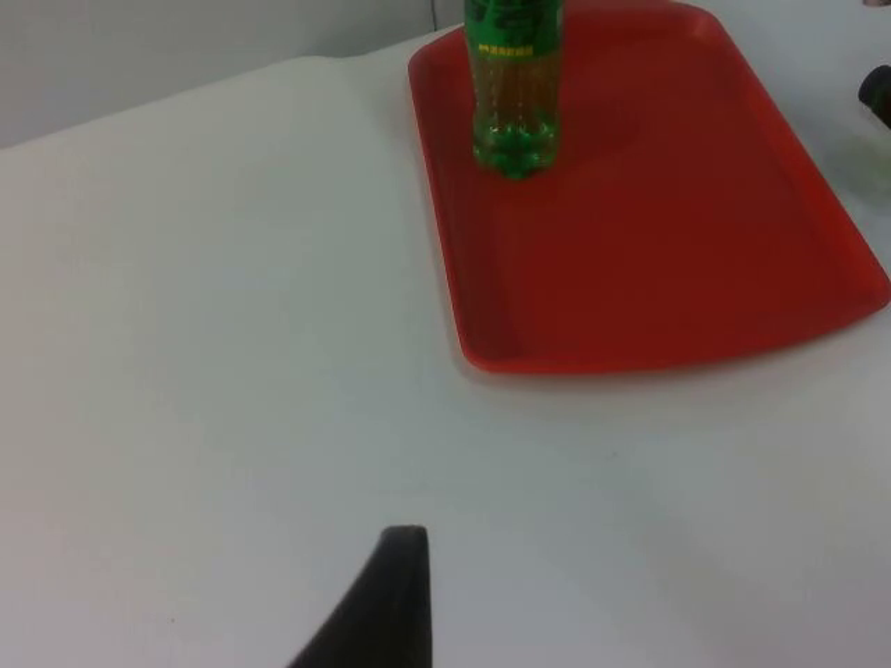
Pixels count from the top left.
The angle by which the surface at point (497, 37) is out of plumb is 4 deg.
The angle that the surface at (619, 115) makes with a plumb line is 90 deg.
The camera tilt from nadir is 41 deg.
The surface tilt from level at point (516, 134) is 84 deg.
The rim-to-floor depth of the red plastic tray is 0.013m.
